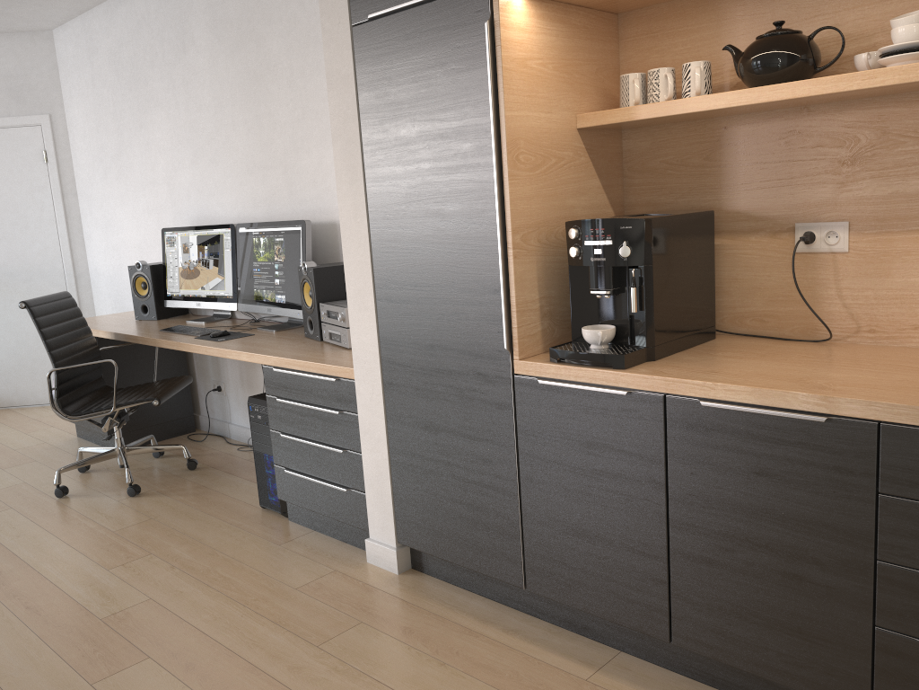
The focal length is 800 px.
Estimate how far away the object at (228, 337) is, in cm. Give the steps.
Edges: (200, 335), (253, 335)
Real size ~ 26.1 cm
Size in pixels = 253 - 200 = 53 px
Distance from the camera = focal length * real size / size in pixels = 800 * 26.1 / 53 = 394.0 cm
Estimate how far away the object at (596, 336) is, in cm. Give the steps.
Edges: (581, 334), (615, 334)
Real size ~ 9.5 cm
Size in pixels = 615 - 581 = 34 px
Distance from the camera = focal length * real size / size in pixels = 800 * 9.5 / 34 = 223.5 cm
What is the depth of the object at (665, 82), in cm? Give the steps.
Edges: (620, 90), (711, 76)
Real size ~ 27.2 cm
Size in pixels = sqrt((711 - 620)**2 + (90 - 76)**2) = 92 px
Distance from the camera = focal length * real size / size in pixels = 800 * 27.2 / 92 = 236.5 cm
